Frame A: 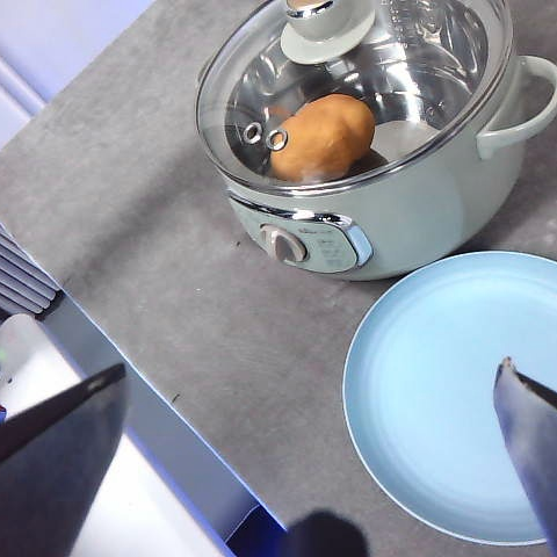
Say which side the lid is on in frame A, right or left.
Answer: Right
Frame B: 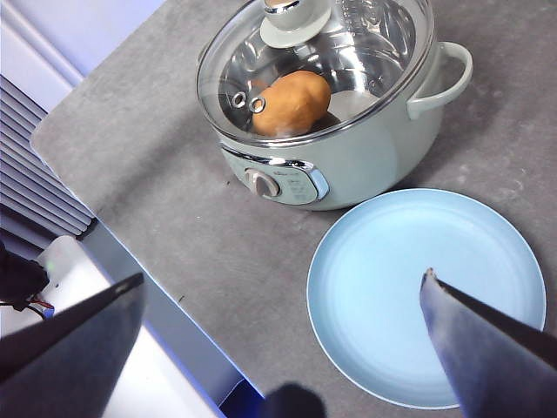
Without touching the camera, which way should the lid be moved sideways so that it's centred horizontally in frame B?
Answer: Left
